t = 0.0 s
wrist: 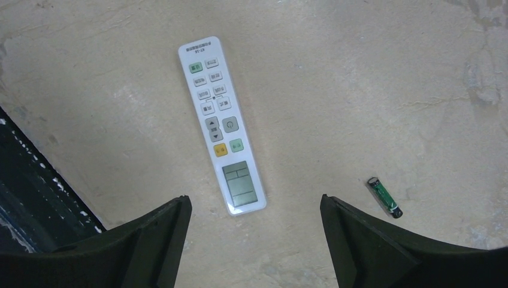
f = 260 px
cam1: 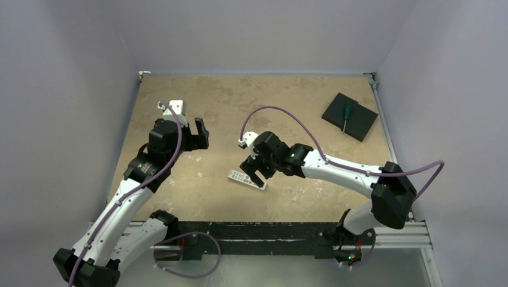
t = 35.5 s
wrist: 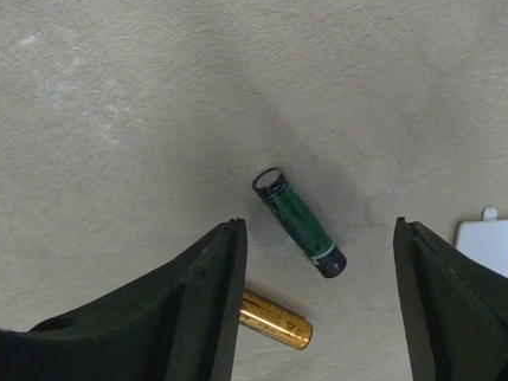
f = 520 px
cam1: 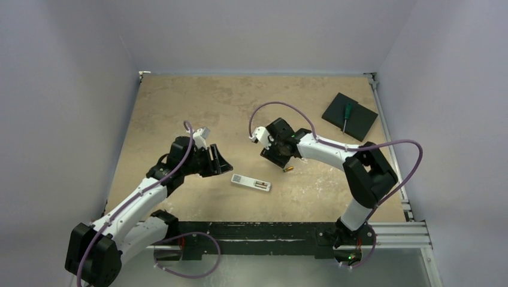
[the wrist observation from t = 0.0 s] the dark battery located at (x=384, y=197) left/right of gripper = right
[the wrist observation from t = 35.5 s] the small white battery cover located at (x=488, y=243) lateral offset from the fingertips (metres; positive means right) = 0.060
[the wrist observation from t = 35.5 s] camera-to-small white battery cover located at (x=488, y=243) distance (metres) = 0.186
